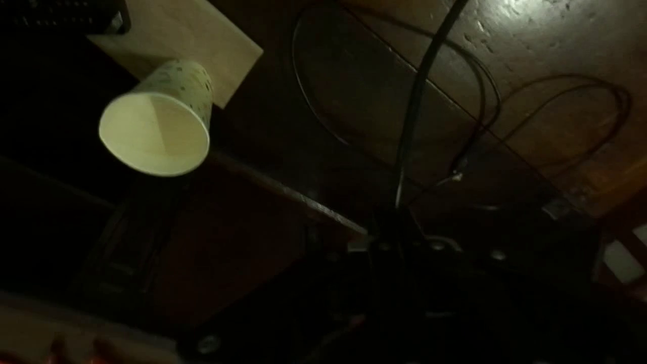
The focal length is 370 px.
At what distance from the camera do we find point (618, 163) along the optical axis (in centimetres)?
51.1

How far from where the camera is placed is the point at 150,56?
0.382m

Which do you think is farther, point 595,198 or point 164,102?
point 595,198

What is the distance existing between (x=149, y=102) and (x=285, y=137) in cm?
17.8

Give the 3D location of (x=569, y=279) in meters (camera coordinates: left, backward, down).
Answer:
(-0.071, -0.108, 0.028)

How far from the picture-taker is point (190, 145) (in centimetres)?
32.3

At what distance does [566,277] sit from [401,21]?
1.066 ft

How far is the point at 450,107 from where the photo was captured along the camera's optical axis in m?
0.442

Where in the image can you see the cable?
(413,101)

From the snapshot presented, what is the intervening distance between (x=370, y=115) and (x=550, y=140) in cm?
24.3

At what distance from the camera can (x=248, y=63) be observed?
390 millimetres

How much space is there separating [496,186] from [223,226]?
0.375m

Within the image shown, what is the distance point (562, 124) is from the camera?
46.6 cm

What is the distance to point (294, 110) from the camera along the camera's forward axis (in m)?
0.431

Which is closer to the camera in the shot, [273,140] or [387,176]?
[273,140]

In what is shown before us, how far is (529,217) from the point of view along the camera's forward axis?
1.858 feet

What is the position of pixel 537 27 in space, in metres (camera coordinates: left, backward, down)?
(-0.222, -0.389, -0.164)
